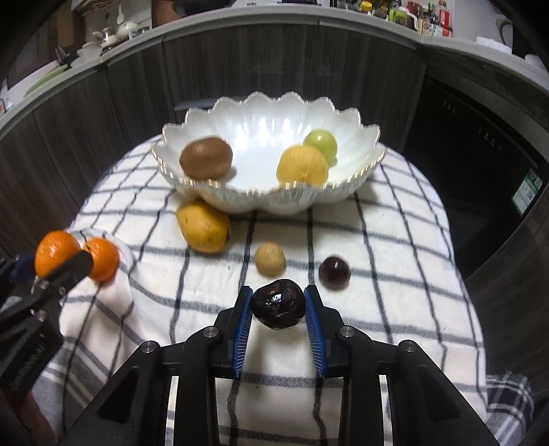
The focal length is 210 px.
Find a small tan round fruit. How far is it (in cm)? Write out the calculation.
Pixel: (269, 259)
Edge pixels: (269, 242), (269, 276)
Size in pixels = 276 - 242 = 34 px
True size ≈ 3.0 cm
Distance from the camera = focal length × true size / size in pixels = 210 × 3.0 / 34 = 18.5 cm
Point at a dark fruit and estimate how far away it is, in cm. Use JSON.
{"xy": [277, 304], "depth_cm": 10.6}
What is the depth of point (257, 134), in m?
0.334
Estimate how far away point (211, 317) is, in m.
0.160
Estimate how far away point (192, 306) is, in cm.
16.5
